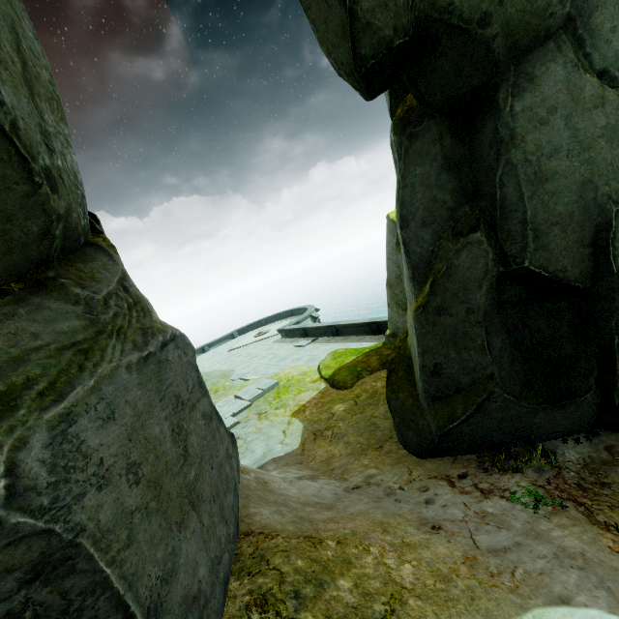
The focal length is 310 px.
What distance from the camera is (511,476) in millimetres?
5062

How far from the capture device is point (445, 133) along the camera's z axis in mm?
5176

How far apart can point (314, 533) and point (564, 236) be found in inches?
211

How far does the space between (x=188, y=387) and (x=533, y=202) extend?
5.18m

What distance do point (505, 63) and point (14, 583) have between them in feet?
22.0

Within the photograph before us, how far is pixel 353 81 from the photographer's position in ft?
16.1

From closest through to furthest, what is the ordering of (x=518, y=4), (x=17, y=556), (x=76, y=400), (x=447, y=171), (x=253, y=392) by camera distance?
1. (x=17, y=556)
2. (x=76, y=400)
3. (x=518, y=4)
4. (x=447, y=171)
5. (x=253, y=392)

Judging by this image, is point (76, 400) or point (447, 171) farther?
point (447, 171)

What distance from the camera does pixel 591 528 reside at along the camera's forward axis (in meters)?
3.80

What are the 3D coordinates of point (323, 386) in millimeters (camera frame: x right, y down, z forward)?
(543, 2977, 11984)

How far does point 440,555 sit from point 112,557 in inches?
142

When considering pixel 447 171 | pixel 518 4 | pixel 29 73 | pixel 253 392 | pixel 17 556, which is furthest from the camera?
pixel 253 392

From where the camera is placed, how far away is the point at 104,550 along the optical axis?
1.57m

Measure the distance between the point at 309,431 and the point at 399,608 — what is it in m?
6.55

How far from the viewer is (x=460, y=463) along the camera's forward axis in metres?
5.79

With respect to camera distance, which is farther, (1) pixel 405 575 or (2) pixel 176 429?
(1) pixel 405 575

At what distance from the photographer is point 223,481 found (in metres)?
2.98

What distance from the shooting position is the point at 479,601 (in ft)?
9.69

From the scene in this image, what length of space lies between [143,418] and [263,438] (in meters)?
8.51

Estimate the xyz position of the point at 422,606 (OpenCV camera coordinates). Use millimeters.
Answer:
(1023, 2701, 2811)

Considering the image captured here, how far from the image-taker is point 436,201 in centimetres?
538

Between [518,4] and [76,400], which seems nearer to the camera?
[76,400]

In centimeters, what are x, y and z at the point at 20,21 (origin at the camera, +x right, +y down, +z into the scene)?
(-210, -210, 226)
